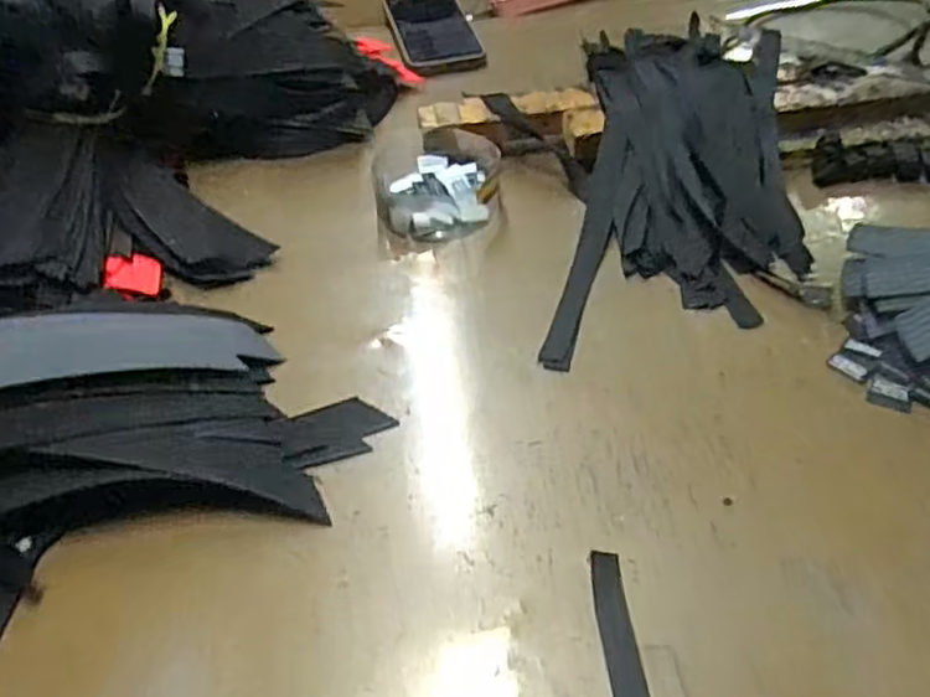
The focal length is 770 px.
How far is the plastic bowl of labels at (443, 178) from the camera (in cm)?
60.7
